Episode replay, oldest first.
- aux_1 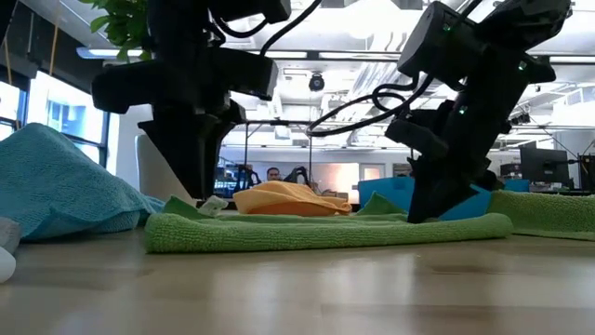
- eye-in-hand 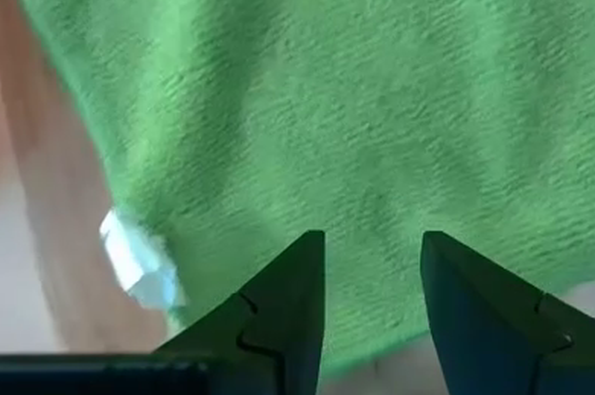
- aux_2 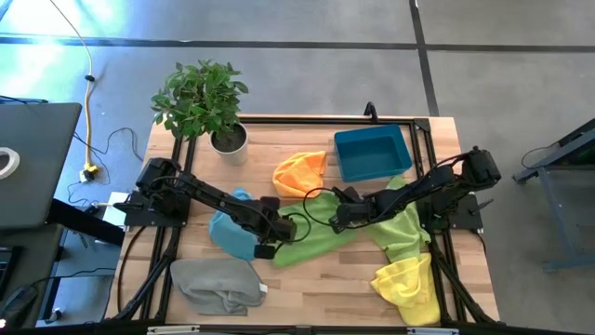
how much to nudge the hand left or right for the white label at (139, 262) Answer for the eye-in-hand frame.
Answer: 6.6 centimeters left
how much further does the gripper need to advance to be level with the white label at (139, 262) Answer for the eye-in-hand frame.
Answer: 2.5 centimeters
